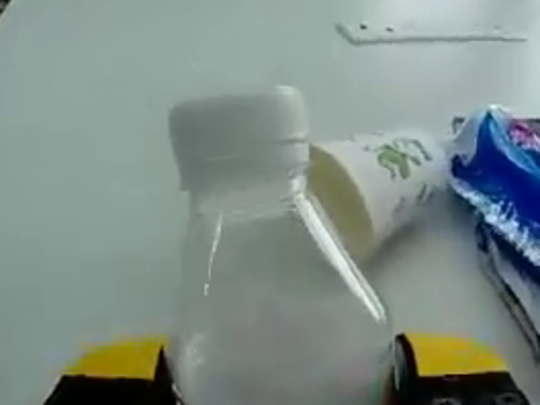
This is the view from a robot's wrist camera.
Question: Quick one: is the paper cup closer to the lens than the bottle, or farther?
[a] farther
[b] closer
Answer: a

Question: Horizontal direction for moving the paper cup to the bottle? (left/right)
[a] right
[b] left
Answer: b

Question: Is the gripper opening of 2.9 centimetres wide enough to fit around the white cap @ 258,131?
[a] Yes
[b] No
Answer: a

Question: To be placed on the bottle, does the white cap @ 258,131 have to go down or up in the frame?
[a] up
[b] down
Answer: b

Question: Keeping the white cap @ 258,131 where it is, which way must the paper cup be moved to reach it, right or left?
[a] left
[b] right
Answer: a

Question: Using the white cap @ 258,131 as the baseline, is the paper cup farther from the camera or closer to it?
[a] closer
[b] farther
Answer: b

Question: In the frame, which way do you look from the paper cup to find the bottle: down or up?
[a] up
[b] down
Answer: b

